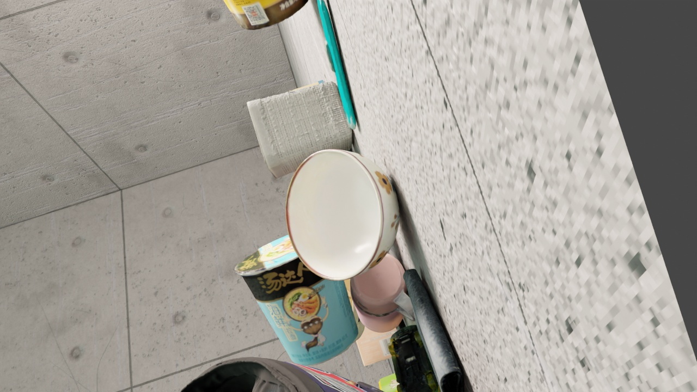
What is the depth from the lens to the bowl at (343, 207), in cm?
44.9
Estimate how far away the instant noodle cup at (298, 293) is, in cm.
52.8
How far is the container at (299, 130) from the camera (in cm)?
65.0
